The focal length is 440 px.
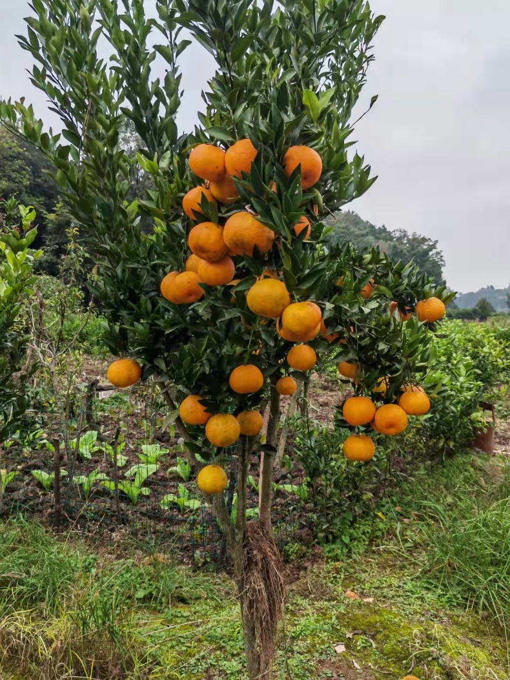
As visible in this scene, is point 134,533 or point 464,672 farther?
point 134,533

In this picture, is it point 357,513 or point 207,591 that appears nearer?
point 207,591

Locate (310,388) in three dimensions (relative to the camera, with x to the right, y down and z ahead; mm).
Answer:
(886, 778, 7145)

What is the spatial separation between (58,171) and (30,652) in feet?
6.74

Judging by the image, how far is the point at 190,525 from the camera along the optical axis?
3.43 meters

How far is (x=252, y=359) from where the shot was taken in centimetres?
133

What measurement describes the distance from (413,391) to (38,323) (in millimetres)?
4038

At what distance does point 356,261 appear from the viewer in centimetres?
163

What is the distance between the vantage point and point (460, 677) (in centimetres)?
203

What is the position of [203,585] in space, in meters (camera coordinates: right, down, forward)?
(-0.33, 1.57, 2.84)

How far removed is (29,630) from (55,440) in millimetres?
1665

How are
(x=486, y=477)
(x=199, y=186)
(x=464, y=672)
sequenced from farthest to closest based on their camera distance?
1. (x=486, y=477)
2. (x=464, y=672)
3. (x=199, y=186)

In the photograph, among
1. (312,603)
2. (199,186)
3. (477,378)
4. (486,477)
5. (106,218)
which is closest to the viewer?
(199,186)

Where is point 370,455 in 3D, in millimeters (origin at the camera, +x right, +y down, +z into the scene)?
(371, 374, 1433)

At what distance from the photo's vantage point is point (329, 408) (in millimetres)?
6254

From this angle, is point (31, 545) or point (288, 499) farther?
point (288, 499)

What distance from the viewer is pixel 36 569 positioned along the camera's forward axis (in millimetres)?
2504

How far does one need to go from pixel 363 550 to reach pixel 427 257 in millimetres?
32723

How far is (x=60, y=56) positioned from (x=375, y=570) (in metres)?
3.24

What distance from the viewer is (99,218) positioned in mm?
1544

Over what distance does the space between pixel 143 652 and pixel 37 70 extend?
247 cm

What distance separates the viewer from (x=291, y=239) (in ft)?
3.37

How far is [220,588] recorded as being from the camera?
9.34 feet
